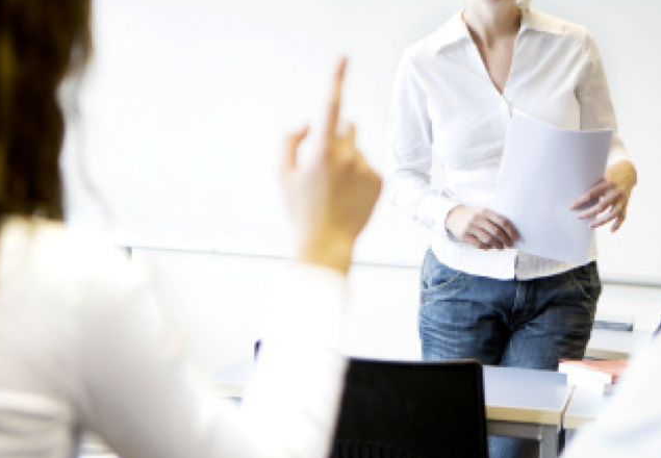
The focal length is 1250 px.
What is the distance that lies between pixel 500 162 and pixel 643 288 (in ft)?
5.67

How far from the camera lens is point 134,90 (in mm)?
5053

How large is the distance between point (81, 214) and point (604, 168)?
2.74 m

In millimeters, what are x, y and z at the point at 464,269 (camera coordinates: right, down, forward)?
(346, 103, 3206)

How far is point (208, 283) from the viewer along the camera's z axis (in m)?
5.08

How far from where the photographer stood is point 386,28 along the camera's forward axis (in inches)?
191

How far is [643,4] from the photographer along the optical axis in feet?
15.4

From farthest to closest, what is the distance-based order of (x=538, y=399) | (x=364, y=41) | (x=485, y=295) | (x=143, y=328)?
(x=364, y=41), (x=485, y=295), (x=538, y=399), (x=143, y=328)

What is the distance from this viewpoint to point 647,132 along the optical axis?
4723 millimetres

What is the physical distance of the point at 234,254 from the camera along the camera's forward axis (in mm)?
5033

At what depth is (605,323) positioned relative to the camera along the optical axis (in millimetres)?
3971

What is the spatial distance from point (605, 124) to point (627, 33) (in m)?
1.49

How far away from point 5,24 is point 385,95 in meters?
3.97

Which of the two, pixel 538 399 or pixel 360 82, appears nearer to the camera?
pixel 538 399

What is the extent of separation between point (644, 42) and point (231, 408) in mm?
3954

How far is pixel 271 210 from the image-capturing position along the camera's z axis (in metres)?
4.99

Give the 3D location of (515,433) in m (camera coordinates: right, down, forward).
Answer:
(0.37, 0.41, 2.51)

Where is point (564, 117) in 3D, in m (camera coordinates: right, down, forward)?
(0.62, -0.30, 3.29)

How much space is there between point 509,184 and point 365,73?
1.95 metres

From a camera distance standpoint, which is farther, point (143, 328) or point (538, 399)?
point (538, 399)

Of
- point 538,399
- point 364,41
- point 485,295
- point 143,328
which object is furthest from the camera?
point 364,41

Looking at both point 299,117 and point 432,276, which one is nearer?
point 432,276

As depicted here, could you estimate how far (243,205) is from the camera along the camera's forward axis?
4.99m
